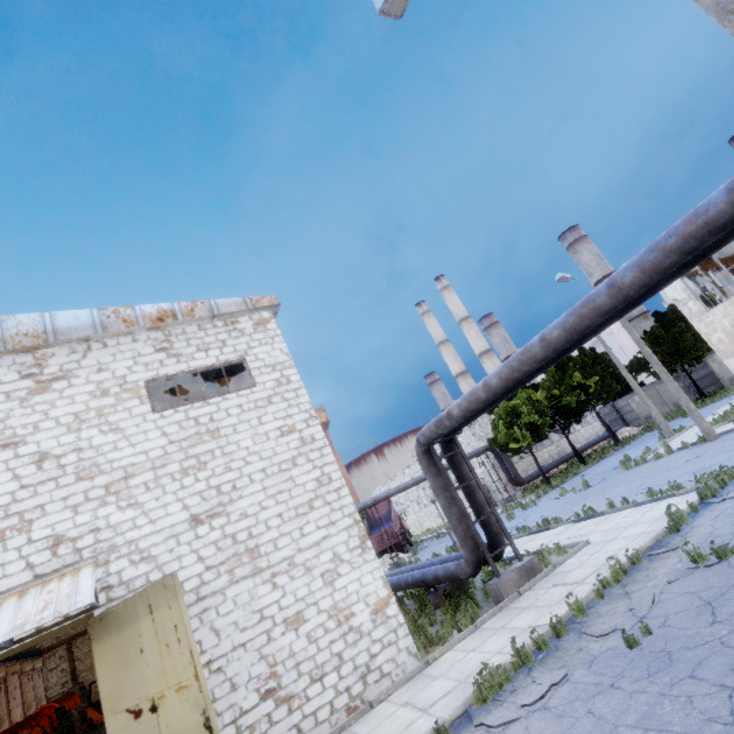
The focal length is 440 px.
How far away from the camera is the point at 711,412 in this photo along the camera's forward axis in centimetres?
3099

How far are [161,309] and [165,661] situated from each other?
8888 millimetres

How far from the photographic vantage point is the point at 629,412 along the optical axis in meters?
51.8

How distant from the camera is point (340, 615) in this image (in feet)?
36.7

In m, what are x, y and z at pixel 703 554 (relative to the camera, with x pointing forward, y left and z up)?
(8.66, -6.56, -3.63)

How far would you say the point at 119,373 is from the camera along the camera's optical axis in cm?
1203

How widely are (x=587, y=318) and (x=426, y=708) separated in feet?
26.6

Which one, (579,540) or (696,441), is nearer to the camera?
(579,540)

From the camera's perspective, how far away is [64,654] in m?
49.6

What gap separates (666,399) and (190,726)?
49.5m

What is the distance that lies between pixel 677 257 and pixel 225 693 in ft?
39.9

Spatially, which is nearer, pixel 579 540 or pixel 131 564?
pixel 131 564

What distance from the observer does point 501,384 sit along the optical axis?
10691 mm

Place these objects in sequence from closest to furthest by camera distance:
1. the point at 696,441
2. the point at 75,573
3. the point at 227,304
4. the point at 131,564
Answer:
the point at 75,573
the point at 131,564
the point at 227,304
the point at 696,441

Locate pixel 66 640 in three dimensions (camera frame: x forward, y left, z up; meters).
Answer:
(50.11, 33.29, -30.12)

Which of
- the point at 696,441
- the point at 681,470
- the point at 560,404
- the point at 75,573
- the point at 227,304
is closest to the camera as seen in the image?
the point at 75,573

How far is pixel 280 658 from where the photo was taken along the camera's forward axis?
10.3 metres

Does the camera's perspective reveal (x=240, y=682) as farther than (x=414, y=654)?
No

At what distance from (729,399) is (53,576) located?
42230mm

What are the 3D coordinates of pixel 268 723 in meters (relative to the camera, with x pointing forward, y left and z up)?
(9.72, 2.11, -7.58)

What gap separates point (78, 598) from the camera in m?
8.52

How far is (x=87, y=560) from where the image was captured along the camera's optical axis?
9.91m

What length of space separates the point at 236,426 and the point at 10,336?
240 inches
